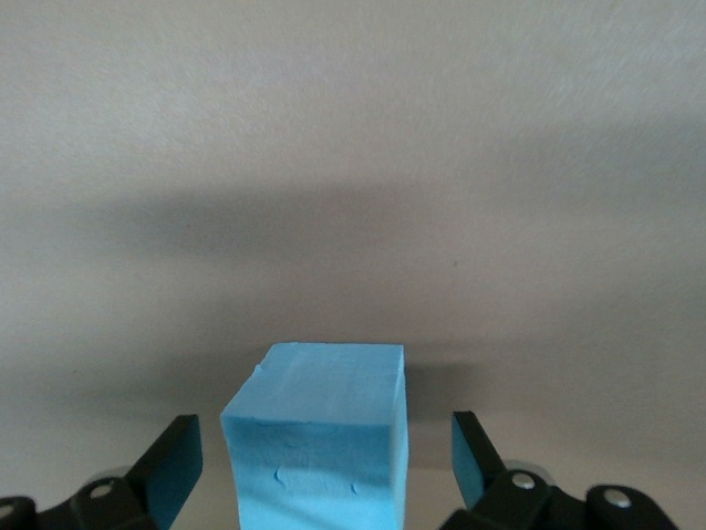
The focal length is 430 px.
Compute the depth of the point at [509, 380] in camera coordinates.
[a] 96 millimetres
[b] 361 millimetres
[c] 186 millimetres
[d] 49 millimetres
c
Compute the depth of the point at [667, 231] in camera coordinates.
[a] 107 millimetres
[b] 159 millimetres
b
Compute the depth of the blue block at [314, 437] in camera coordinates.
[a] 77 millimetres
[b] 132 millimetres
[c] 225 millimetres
b
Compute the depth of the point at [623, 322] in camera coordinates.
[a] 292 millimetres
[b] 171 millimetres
b
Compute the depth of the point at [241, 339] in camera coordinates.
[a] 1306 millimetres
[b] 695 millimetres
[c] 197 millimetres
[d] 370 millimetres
c
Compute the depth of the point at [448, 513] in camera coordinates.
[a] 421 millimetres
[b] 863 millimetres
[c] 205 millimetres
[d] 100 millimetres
c
